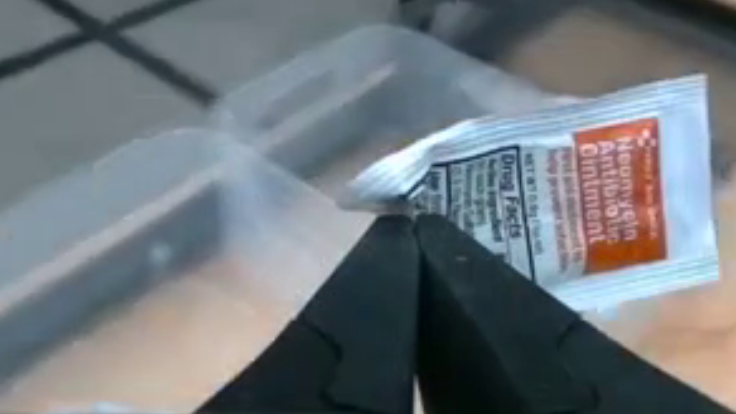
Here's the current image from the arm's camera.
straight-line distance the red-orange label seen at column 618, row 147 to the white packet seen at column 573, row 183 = 0.9 centimetres
